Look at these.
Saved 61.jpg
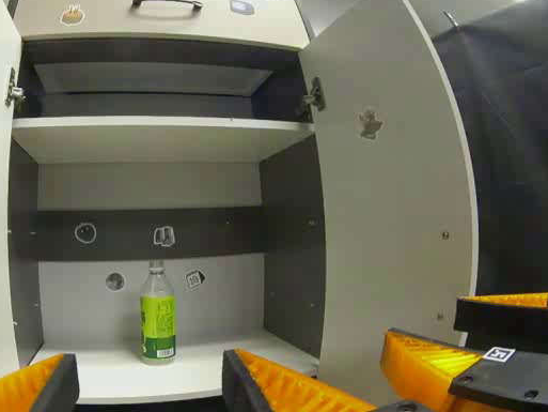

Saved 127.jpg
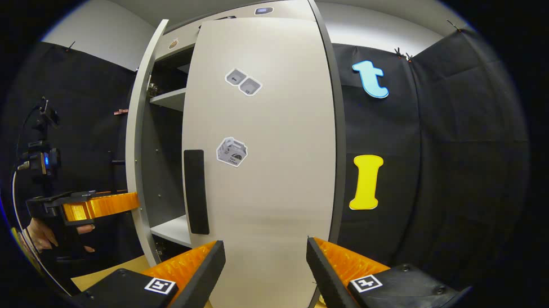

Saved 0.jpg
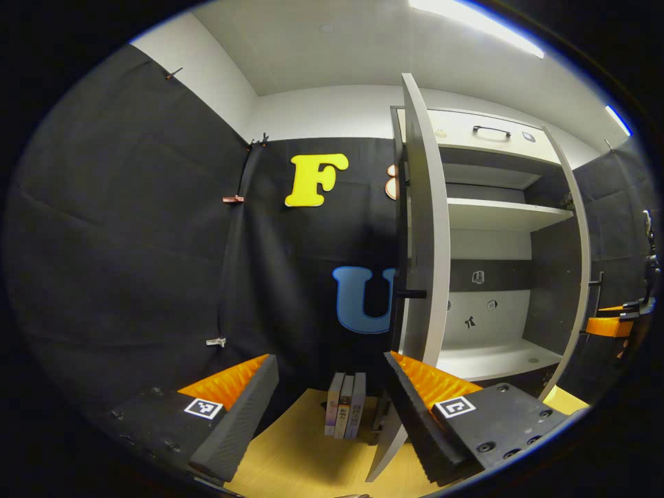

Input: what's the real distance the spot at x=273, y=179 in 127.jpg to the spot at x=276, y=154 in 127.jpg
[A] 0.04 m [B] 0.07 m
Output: A
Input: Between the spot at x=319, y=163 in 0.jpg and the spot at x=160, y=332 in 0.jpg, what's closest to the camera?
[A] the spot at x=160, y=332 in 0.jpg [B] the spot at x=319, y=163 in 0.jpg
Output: A
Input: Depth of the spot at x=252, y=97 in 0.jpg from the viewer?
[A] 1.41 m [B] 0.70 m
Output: A
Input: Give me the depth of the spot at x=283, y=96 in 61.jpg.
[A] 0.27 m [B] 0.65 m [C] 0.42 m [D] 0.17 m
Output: B
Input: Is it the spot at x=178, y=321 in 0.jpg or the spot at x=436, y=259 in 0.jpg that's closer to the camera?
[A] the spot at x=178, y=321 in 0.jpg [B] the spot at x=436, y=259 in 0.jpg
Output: B
